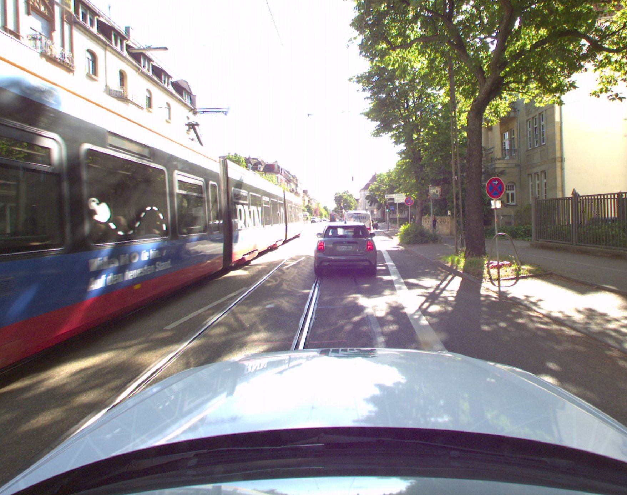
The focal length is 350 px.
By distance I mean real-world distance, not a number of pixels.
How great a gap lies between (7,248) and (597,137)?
2794cm

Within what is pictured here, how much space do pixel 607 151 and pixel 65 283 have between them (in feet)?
91.7

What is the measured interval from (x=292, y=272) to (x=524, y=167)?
2301 cm

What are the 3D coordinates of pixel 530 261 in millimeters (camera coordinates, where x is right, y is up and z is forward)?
(6519, -425, 9919)

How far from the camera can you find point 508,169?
82.7 ft

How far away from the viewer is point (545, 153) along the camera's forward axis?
2191cm

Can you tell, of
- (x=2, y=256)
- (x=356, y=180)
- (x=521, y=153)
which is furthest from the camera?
(x=356, y=180)

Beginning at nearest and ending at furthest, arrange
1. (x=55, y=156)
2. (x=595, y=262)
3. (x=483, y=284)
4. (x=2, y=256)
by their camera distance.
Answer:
(x=2, y=256) < (x=55, y=156) < (x=483, y=284) < (x=595, y=262)

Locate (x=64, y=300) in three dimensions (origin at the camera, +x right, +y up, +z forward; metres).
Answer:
(-2.64, -0.54, 4.02)

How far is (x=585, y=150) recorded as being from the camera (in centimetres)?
2043

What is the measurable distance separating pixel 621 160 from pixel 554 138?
4530 mm

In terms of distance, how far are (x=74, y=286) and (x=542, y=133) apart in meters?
30.7

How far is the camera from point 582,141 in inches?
802

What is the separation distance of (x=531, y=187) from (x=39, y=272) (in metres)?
28.2

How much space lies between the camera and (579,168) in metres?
20.5

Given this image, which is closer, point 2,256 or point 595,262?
point 2,256

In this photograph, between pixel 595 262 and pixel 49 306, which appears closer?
pixel 49 306

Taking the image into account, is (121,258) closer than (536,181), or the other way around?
(121,258)

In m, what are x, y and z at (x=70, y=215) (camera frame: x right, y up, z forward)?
(-4.76, 0.66, 7.28)

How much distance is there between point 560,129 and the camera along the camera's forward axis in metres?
20.4

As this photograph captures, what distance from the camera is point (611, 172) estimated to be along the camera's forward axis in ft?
67.0

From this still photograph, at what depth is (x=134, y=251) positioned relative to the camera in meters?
5.27

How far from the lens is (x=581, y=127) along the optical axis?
2033 centimetres
